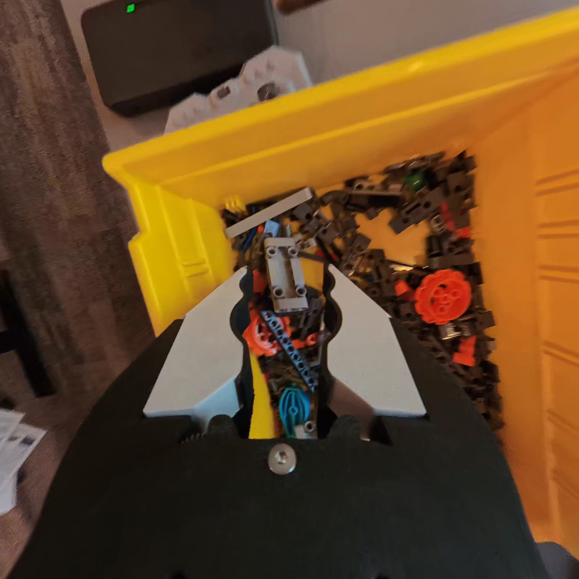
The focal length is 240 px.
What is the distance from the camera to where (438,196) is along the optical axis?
171mm

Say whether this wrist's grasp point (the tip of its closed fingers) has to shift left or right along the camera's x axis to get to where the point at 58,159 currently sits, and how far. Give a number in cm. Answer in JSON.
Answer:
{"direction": "left", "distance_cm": 87.7}

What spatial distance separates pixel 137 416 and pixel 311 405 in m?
0.176

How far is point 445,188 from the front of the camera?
0.174 metres

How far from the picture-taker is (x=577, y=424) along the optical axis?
139 mm

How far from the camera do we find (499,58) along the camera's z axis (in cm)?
8.5

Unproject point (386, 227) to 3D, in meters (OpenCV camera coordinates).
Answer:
(0.076, -0.048, 0.189)

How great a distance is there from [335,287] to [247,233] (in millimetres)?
107

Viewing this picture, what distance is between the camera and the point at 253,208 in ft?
0.620

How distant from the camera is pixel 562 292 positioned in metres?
0.131

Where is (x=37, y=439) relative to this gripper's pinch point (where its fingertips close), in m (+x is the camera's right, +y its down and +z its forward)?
(-0.879, 0.537, 0.695)

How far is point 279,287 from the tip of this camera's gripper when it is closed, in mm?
20

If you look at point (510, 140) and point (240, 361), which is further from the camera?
point (510, 140)

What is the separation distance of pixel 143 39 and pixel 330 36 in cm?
12.8

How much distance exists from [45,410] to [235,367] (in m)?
1.604

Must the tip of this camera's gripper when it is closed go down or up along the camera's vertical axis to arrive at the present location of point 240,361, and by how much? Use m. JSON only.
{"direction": "down", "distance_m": 0.037}

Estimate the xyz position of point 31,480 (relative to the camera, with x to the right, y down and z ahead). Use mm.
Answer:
(-1254, 930, 1180)

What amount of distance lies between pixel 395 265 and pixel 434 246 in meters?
0.030

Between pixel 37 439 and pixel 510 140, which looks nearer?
pixel 510 140

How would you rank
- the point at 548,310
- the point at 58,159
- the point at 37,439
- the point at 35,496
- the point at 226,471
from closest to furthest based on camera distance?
1. the point at 226,471
2. the point at 548,310
3. the point at 37,439
4. the point at 58,159
5. the point at 35,496

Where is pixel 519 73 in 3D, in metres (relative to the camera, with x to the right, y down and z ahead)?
(0.090, -0.085, 0.096)

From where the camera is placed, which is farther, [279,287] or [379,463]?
[279,287]

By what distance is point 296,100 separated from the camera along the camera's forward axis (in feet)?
0.292

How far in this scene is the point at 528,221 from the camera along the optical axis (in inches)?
5.54

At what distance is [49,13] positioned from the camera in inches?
32.87

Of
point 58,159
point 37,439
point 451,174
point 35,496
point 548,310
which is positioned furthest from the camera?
point 35,496

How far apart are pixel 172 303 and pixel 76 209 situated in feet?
3.875
